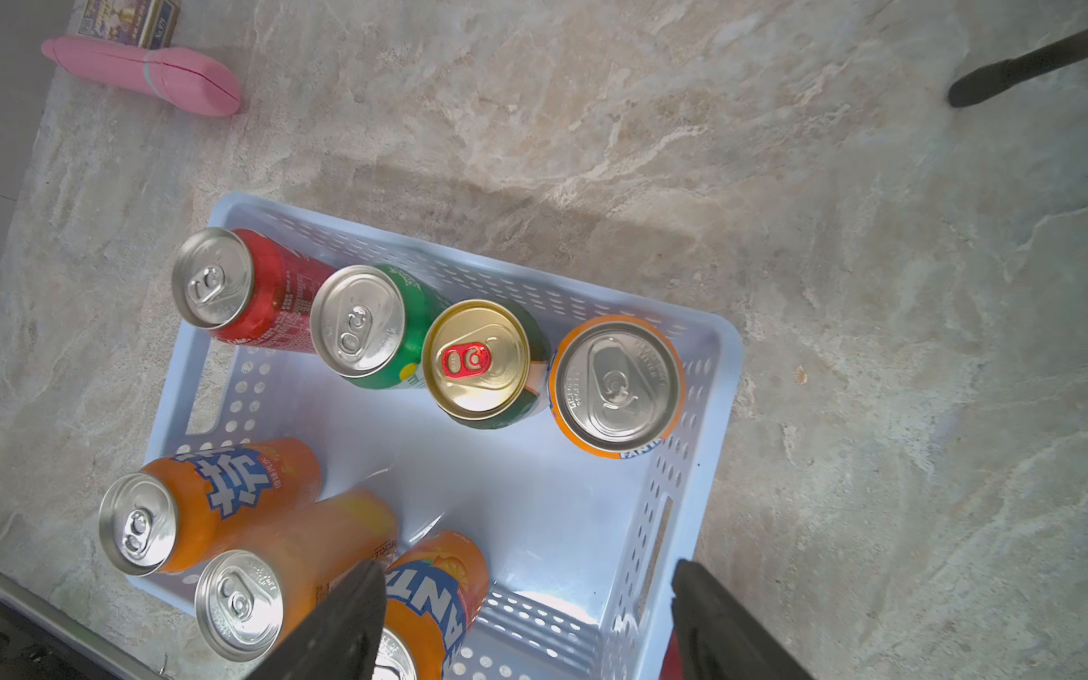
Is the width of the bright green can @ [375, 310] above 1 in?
yes

